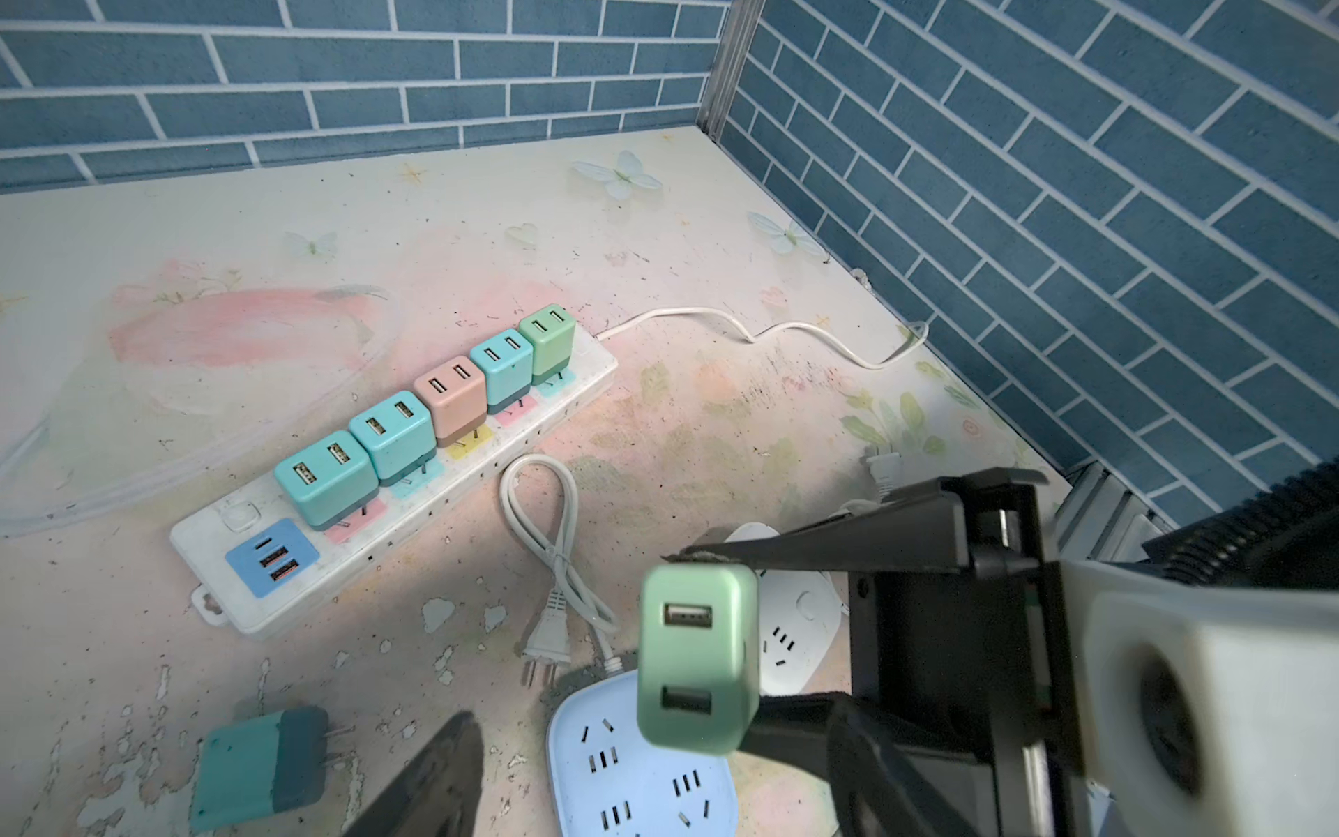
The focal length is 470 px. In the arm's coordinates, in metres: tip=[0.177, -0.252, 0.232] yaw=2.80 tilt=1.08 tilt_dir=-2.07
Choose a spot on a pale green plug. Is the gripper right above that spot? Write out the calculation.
Pale green plug: at (699, 600)
Going straight down, the gripper lands at: (538, 775)
Error right in the image ≈ 0.014 m
Error up in the image ≈ 0.026 m
Image right, in the arm's axes = (cos(yaw), sin(yaw)) = (cos(2.80), sin(2.80)) = (-0.942, 0.335)
Image up, in the arm's axes = (-sin(yaw), cos(yaw)) = (-0.335, -0.942)
Move = error right · image right + error up · image up = 0.014 · (-0.942, 0.335) + 0.026 · (-0.335, -0.942) = (-0.022, -0.020) m
Target = tip + move = (0.177, -0.252) + (-0.022, -0.020) = (0.155, -0.272) m
Length of the move = √((-0.022)² + (-0.020)²) = 0.030 m
Lined up (within 0.02 m)? 0.030 ≥ 0.02, so no
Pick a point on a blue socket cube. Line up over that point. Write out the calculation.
Blue socket cube: at (504, 356)
Going straight down, the gripper lands at: (538, 775)
Error right in the image ≈ -0.060 m
Error up in the image ≈ 0.228 m
Image right, in the arm's axes = (cos(yaw), sin(yaw)) = (cos(2.80), sin(2.80)) = (-0.942, 0.335)
Image up, in the arm's axes = (-sin(yaw), cos(yaw)) = (-0.335, -0.942)
Move = error right · image right + error up · image up = -0.060 · (-0.942, 0.335) + 0.228 · (-0.335, -0.942) = (-0.020, -0.235) m
Target = tip + move = (0.177, -0.252) + (-0.020, -0.235) = (0.157, -0.487) m
Length of the move = √((-0.020)² + (-0.235)²) = 0.236 m
Lined up before moving (within 0.02 m)? 0.236 ≥ 0.02, so no
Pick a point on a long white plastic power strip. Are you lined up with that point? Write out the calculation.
Long white plastic power strip: at (230, 521)
Going straight down, the gripper lands at: (538, 775)
Error right in the image ≈ -0.194 m
Error up in the image ≈ 0.116 m
Image right, in the arm's axes = (cos(yaw), sin(yaw)) = (cos(2.80), sin(2.80)) = (-0.942, 0.335)
Image up, in the arm's axes = (-sin(yaw), cos(yaw)) = (-0.335, -0.942)
Move = error right · image right + error up · image up = -0.194 · (-0.942, 0.335) + 0.116 · (-0.335, -0.942) = (0.144, -0.174) m
Target = tip + move = (0.177, -0.252) + (0.144, -0.174) = (0.321, -0.426) m
Length of the move = √(0.144² + (-0.174)²) = 0.226 m
Lined up (within 0.02 m)? 0.226 ≥ 0.02, so no
